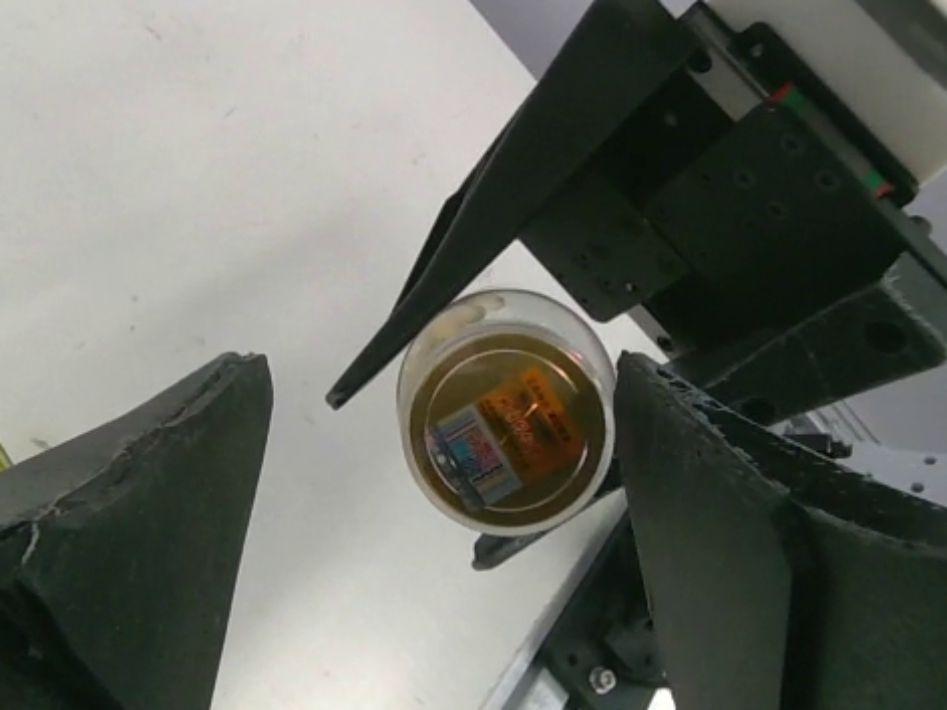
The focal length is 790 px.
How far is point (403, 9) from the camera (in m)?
0.625
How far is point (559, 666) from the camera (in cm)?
42.4
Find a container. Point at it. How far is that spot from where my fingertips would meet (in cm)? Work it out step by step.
Where the fingertips would meet: at (437, 369), depth ≈ 14.9 cm
Container: at (505, 387), depth ≈ 14.7 cm
Ahead = object depth - fingertip depth = 14.7 - 14.9 = -0.2 cm
Right of the fingertips ≈ 1.3 cm
Down from the fingertips ≈ 0.3 cm
Total distance = √(ahead² + right² + down²) = √((-0.2)² + 1.3² + 0.3²) = 1.3 cm
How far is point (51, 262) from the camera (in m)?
0.387
